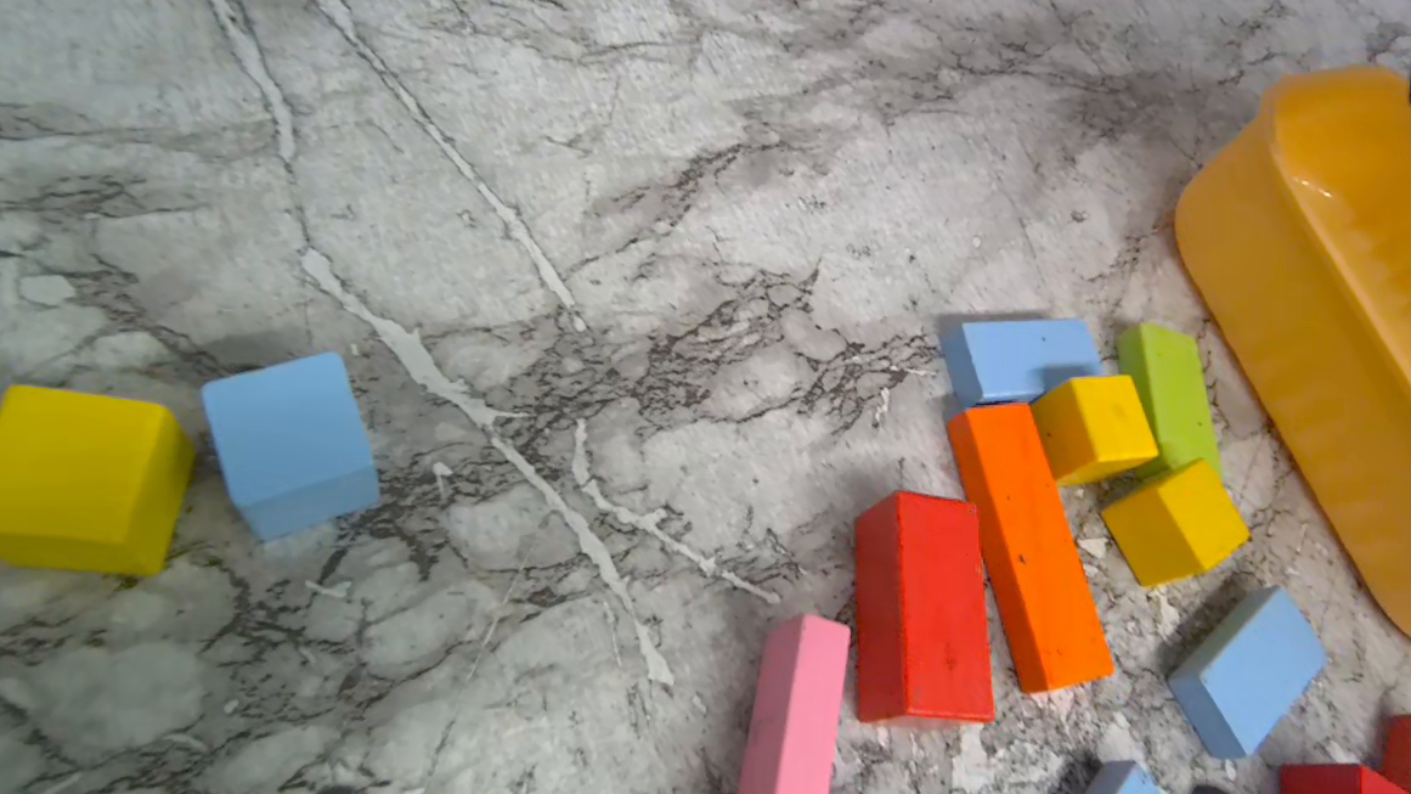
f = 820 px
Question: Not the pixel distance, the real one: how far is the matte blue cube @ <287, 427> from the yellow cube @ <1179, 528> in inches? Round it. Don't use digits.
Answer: ten inches

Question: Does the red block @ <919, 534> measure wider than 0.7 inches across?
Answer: yes

